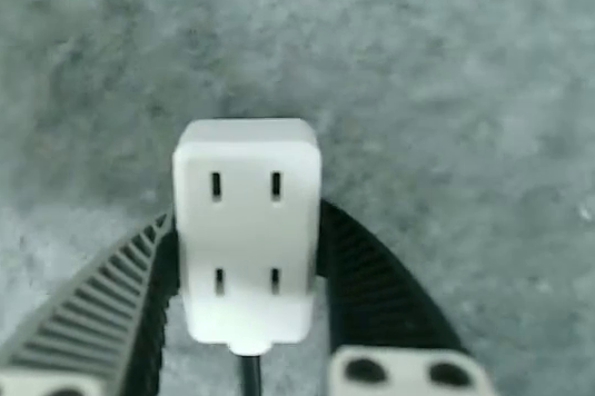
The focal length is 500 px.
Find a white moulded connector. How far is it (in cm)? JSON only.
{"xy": [245, 174], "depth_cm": 10.0}
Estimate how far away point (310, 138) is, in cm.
10.1
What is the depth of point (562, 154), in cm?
11.4
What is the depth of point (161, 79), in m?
0.118
